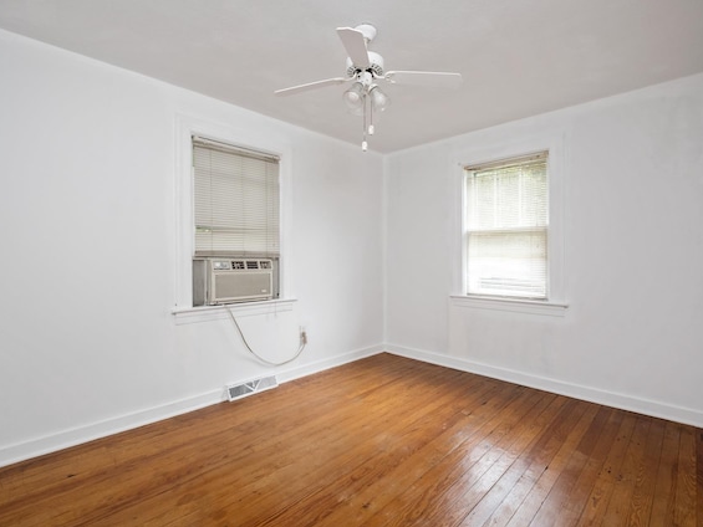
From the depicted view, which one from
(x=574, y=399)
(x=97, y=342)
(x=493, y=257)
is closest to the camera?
(x=97, y=342)

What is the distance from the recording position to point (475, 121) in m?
3.53

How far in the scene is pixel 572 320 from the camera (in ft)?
10.5

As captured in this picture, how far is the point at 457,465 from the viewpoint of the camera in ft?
7.12

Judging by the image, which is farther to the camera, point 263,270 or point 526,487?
point 263,270

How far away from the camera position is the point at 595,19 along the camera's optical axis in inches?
78.1

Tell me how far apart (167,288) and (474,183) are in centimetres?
317

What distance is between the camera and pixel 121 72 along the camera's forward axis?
2.66 metres

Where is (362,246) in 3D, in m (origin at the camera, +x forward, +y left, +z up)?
(4.47, -0.14, 0.21)

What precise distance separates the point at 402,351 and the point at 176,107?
351cm

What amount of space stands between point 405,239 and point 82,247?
320cm

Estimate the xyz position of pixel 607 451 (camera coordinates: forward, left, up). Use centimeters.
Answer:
(229, -165, -121)

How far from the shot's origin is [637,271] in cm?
284

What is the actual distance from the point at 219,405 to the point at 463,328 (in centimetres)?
254

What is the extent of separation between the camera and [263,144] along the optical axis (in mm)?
3462

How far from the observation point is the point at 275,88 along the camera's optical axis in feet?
9.56

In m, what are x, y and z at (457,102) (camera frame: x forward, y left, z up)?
(3.09, -0.91, 1.38)

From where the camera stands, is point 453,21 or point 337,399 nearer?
point 453,21

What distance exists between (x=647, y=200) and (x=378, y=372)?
9.36 feet

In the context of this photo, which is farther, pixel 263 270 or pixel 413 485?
pixel 263 270

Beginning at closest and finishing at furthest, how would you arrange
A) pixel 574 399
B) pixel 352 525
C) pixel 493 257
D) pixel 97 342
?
pixel 352 525 → pixel 97 342 → pixel 574 399 → pixel 493 257

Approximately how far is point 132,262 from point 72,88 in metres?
1.21

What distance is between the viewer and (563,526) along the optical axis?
1.67m
